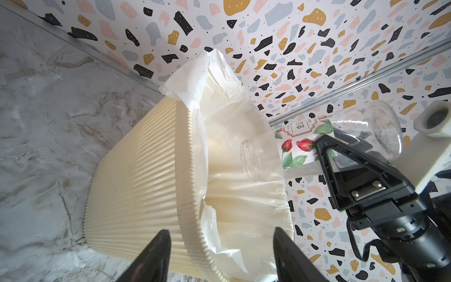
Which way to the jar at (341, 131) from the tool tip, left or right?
Right

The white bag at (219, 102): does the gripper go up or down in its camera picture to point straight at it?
Up

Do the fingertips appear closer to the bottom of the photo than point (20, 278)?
No

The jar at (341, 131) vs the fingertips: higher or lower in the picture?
Higher

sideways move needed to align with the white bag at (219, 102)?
Left: 0.5 cm

